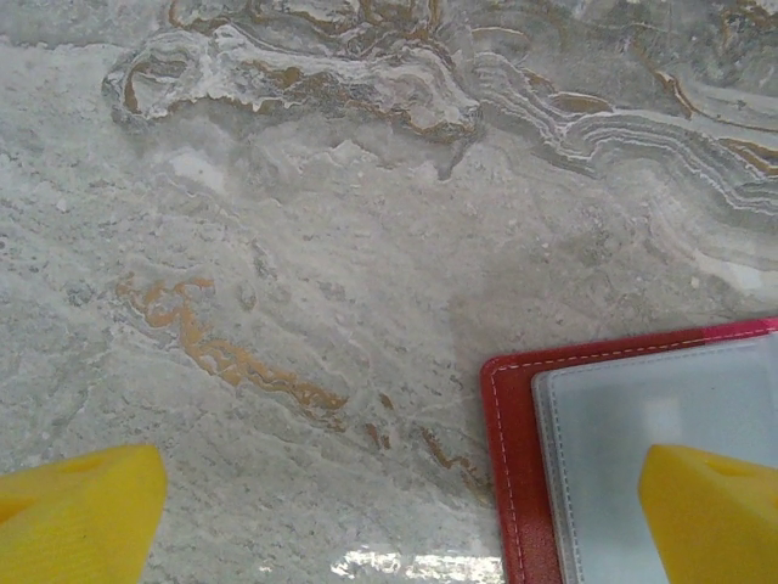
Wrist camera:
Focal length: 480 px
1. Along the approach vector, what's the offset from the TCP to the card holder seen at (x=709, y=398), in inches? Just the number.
1.3
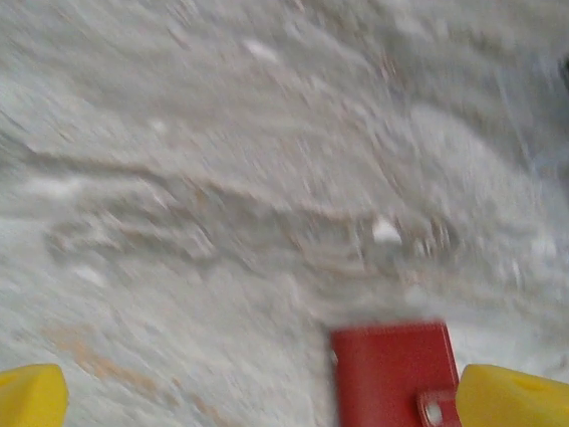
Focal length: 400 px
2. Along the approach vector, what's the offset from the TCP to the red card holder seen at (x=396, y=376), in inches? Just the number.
4.1
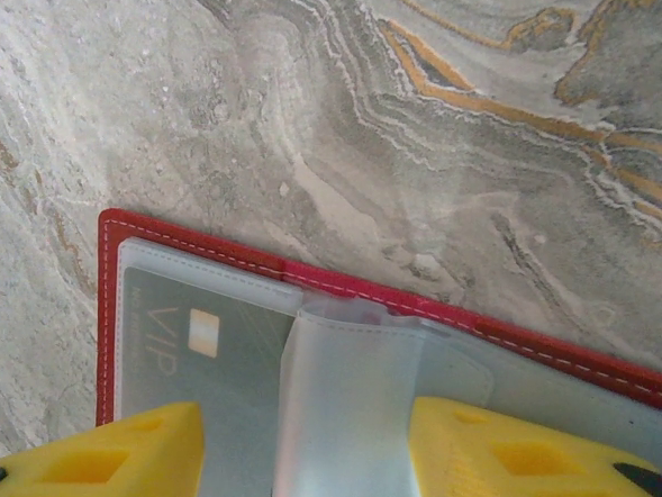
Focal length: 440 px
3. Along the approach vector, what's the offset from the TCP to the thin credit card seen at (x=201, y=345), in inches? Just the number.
0.7
